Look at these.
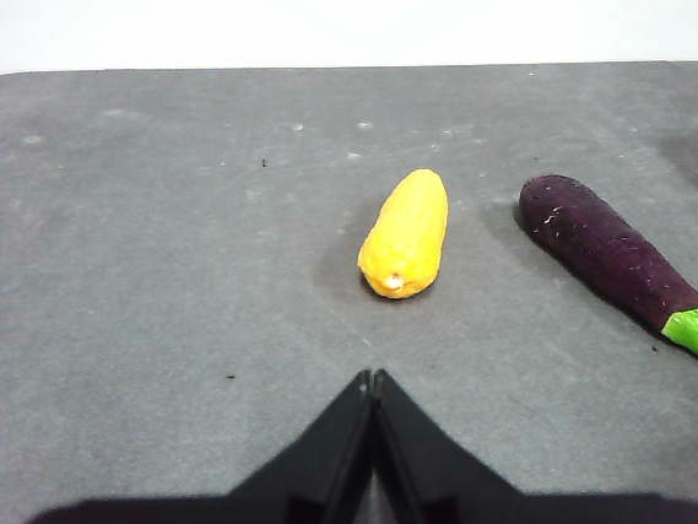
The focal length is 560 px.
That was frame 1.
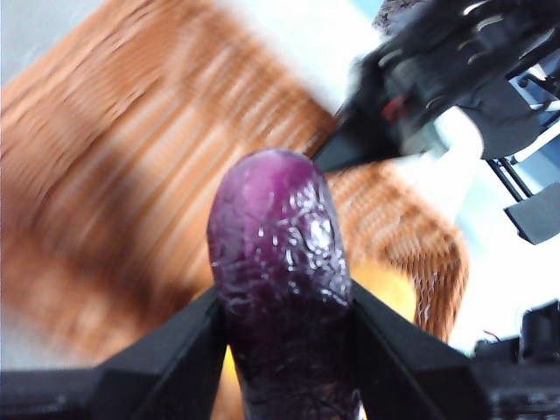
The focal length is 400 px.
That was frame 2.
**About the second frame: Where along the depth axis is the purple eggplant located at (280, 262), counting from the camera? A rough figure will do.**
About 94 mm.

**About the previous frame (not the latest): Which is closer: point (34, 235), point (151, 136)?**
Point (34, 235).

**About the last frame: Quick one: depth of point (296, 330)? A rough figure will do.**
About 98 mm.

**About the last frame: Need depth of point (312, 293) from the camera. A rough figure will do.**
About 96 mm.

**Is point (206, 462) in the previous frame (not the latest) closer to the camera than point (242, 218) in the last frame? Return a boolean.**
False

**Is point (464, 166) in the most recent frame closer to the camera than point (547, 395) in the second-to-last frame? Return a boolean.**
False

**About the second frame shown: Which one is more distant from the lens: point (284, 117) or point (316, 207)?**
Point (284, 117).

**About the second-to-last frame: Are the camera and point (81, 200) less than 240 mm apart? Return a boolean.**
False

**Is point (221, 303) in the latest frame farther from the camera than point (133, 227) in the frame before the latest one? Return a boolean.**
False

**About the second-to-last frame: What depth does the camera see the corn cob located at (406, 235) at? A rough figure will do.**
About 306 mm.

